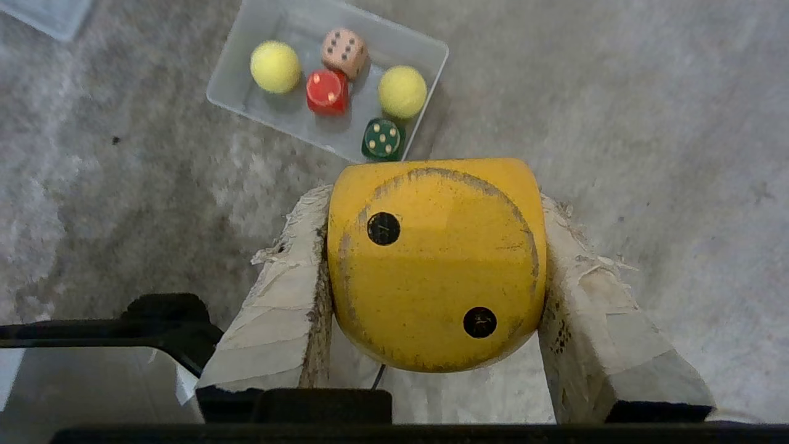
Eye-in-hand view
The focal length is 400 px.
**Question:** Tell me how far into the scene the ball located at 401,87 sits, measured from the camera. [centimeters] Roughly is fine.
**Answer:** 50 cm

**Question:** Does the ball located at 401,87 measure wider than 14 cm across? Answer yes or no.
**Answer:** No

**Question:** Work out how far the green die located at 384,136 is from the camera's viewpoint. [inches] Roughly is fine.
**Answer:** 20 in

